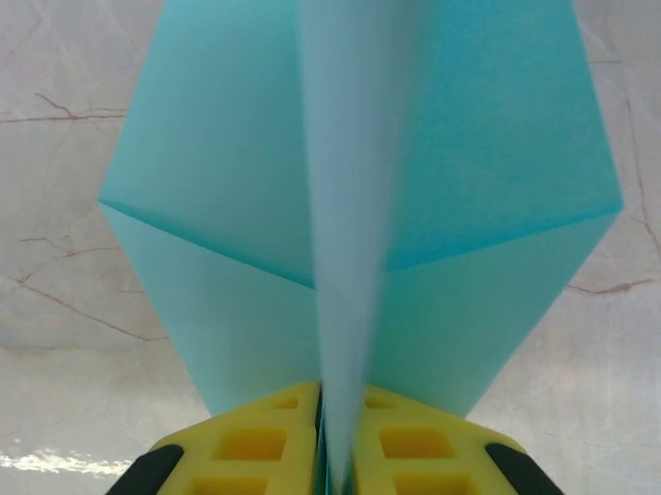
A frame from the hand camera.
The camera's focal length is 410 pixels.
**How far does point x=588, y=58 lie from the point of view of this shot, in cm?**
approx. 8.0 centimetres

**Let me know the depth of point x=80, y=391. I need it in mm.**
approx. 99 millimetres

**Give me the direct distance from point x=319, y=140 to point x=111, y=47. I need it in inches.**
approx. 1.7 inches

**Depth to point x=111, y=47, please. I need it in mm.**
approx. 78 millimetres

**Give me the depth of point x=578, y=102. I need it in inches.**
approx. 3.1 inches

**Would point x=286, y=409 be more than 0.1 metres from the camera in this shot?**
no

